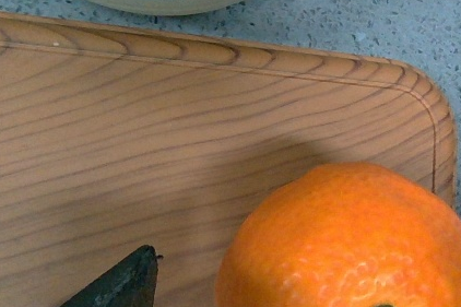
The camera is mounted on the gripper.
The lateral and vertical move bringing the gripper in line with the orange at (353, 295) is 0.3 cm right and 0.1 cm down.
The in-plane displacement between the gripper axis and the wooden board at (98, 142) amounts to 7.8 cm left and 0.4 cm up.
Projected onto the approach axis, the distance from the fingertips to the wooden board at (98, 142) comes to 5.9 cm.
